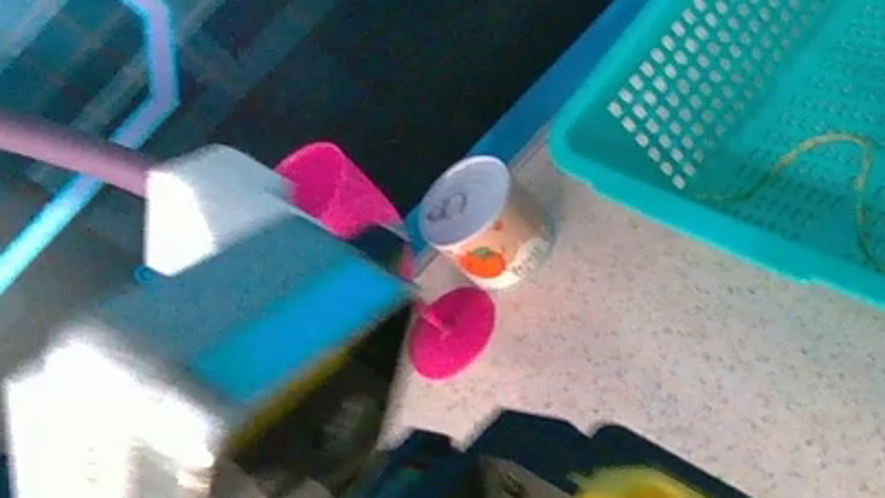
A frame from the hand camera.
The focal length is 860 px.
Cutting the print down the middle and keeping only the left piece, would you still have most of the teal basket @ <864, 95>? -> no
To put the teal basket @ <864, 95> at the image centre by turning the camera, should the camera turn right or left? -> right
